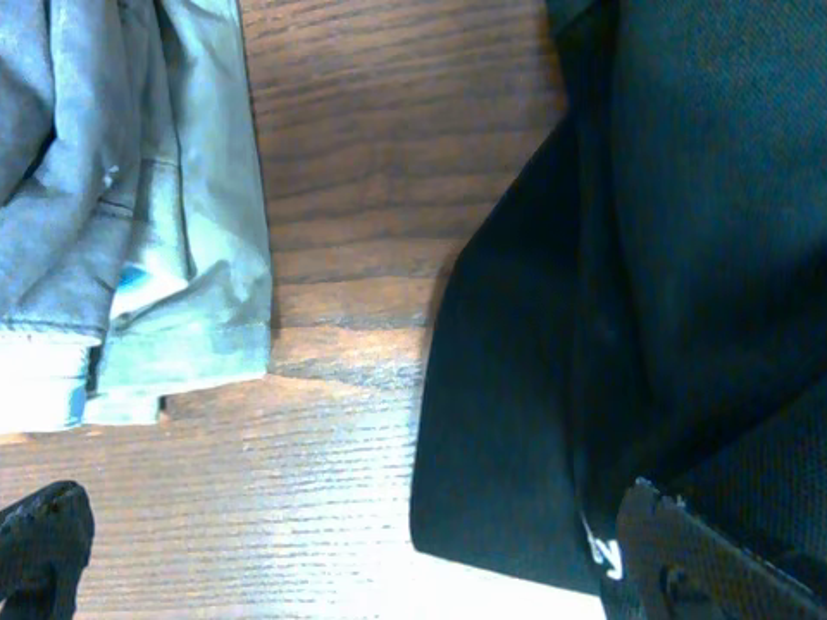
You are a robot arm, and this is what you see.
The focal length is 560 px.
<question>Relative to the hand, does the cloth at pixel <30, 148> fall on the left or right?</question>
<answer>left</answer>
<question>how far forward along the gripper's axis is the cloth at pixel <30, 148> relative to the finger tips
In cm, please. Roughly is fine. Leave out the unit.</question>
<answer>6</answer>
